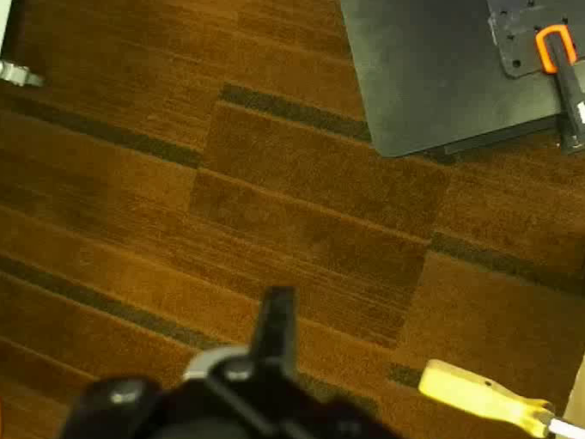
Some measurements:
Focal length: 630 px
What's the z-distance of the handle @ (482, 394) from the camera?
[A] 0.6 m
[B] 0.9 m
A
How far back is the point at (2, 207) relative to the point at (291, 100), as seen by the camera?
[A] 0.3 m
[B] 0.7 m
A
Next, the distance between the handle @ (482, 394) and the point at (93, 161).
[A] 1.5 m
[B] 14.0 m
[C] 3.2 m
[D] 6.7 m
A
please estimate depth for the point at (158, 238)
[A] 7.5 m
[B] 4.7 m
[C] 1.8 m
[D] 2.9 m
C
How far is the point at (2, 207) from the point at (291, 100)?
[A] 0.5 m
[B] 1.0 m
B
i need the depth for the point at (93, 161)
[A] 1.9 m
[B] 5.4 m
[C] 2.6 m
[D] 3.8 m
A
distance the point at (249, 202) and the point at (295, 27)
[A] 0.1 m
[B] 0.5 m
[C] 0.2 m
[D] 1.0 m
B
